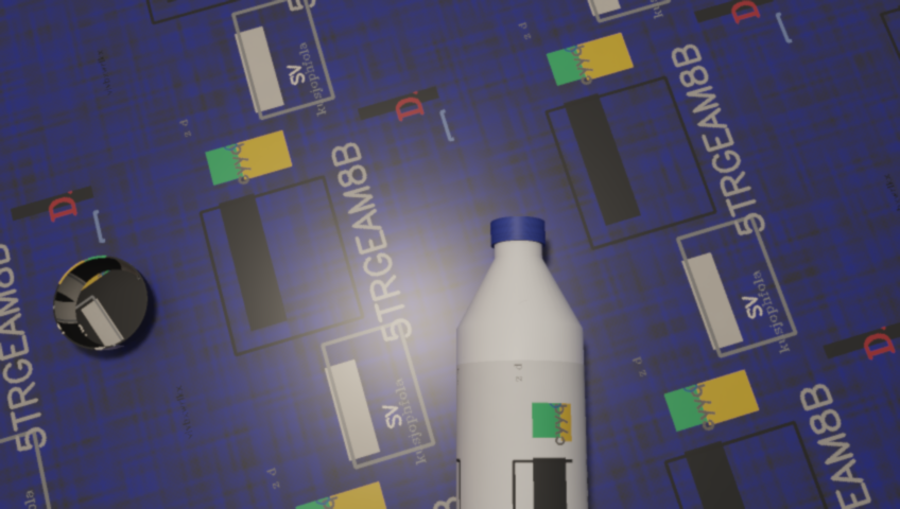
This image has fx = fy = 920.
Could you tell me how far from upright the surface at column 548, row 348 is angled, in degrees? 68°.
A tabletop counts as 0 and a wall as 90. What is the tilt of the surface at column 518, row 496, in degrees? 6°.
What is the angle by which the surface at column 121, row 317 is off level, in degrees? 0°.
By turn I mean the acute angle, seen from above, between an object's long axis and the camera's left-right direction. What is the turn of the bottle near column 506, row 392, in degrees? 90°.
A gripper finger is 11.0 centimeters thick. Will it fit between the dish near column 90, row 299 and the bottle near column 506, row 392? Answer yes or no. Yes.
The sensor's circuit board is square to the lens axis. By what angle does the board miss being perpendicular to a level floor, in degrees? 78°.
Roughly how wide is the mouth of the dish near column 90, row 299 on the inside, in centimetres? 5.1 centimeters.
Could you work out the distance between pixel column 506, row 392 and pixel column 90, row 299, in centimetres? 25.4 centimeters.
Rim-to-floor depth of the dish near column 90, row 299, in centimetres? 2.0 centimeters.
